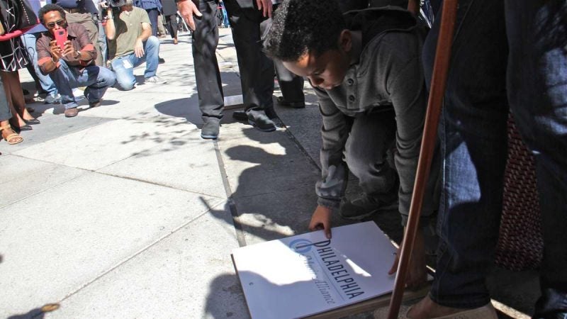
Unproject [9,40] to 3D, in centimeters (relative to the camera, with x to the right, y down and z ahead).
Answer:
(-252, -109, 407)

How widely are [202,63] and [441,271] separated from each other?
263cm

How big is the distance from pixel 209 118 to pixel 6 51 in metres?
2.19

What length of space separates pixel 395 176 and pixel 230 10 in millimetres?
1958

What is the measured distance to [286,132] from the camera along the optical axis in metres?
3.33

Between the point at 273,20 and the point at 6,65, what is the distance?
3.69 metres

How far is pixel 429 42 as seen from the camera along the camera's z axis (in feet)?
3.82

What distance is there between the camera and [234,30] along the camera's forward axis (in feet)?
11.0

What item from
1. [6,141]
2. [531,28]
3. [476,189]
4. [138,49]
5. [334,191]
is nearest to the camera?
[531,28]

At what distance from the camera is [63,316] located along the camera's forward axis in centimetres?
159

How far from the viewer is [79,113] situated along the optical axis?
16.3 ft

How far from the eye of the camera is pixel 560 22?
2.85 feet

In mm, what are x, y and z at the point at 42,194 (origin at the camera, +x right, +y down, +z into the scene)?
(-1475, 214, 2703)

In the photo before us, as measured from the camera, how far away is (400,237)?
183 centimetres

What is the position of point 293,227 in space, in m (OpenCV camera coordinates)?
(0.04, 0.31, 2.01)

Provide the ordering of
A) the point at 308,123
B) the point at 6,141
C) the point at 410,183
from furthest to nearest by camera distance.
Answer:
the point at 6,141
the point at 308,123
the point at 410,183

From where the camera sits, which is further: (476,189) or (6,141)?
(6,141)

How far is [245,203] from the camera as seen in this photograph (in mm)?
2293

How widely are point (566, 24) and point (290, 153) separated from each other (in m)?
2.12

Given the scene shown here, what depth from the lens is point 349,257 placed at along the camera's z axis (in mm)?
1661

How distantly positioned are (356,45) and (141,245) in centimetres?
128

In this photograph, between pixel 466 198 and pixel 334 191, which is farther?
pixel 334 191

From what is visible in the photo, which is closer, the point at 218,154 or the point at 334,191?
the point at 334,191
